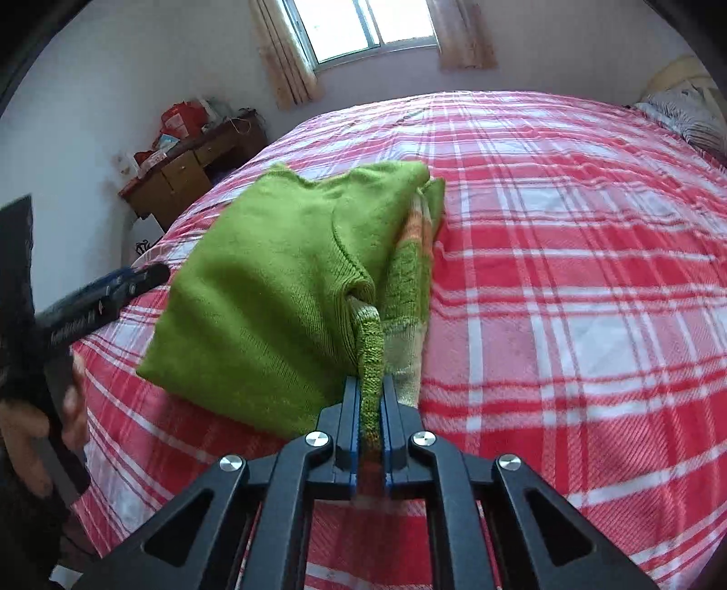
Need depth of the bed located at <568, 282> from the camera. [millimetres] 152 mm
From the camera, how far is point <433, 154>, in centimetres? 33.9 cm
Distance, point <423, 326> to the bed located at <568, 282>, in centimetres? 10.9 cm
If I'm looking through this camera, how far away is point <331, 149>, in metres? 0.513 m
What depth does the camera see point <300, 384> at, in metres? 0.133 m
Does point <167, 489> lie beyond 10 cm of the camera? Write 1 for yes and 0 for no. 1
